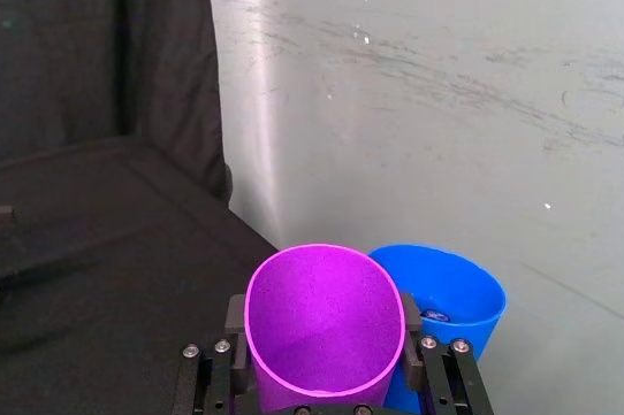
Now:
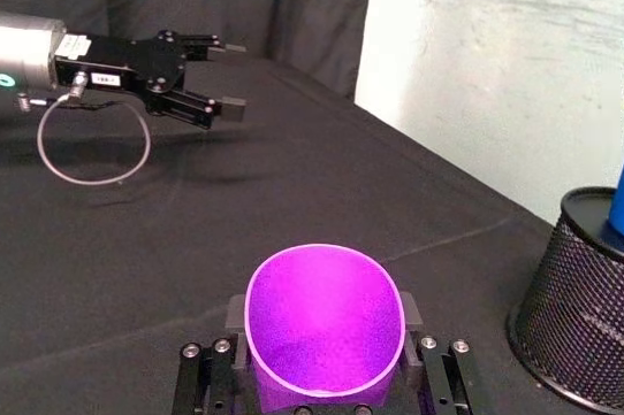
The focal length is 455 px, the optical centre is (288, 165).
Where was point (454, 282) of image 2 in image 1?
out of view
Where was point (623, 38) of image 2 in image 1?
[445, 92]
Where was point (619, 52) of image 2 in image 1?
[445, 105]
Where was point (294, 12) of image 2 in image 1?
[143, 81]
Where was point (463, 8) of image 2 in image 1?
[311, 58]
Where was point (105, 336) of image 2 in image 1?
out of view
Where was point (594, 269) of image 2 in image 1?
out of view
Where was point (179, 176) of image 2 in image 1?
out of view
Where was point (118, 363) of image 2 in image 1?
out of view
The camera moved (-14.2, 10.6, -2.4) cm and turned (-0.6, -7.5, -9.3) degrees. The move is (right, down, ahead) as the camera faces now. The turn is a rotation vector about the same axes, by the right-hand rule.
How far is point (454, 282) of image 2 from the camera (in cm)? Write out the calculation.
Match in image 1: out of view, so can't triangulate
Depth by eye ≈ 33.8 cm
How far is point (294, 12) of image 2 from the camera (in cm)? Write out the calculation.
Match in image 1: (143, 81)
Lens distortion: small
Corrected for the turn = (143, 81) rotated by (0.6, 7.5, 9.3) degrees = (221, 62)
Shift in x = 221 − 294 = -73 px
Pixels from centre = 221 − 288 = -67 px
Depth = (focal length × move right − pixels from centre × move ahead) / shift = (455 × (-14.2) − (-67) × (-2.4)) / (-73) = (-6461 − 160.8) / (-73) = -6621.8 / (-73) = 90.7 cm
